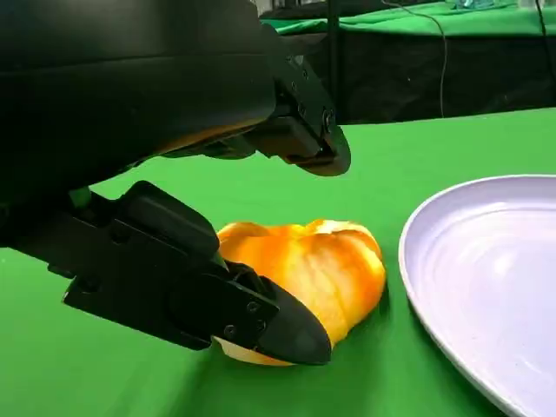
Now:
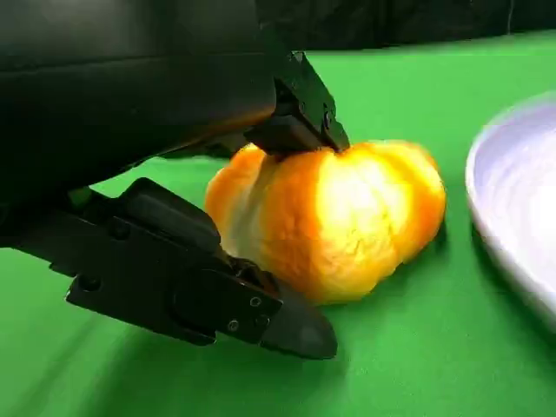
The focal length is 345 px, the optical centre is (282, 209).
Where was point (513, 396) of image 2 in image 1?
out of view
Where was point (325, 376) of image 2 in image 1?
out of view
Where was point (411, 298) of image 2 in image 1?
[362, 356]
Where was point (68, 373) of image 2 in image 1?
out of view
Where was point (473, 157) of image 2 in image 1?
[404, 237]
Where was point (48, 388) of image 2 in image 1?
out of view
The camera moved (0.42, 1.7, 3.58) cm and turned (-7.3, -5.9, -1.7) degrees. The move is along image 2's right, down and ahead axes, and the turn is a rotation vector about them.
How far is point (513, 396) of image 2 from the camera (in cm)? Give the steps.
Same point in image 1: out of view, so can't triangulate
Depth by eye ≈ 9.8 cm
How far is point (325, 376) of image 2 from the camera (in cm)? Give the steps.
Same point in image 1: out of view, so can't triangulate
Depth by eye ≈ 11.3 cm
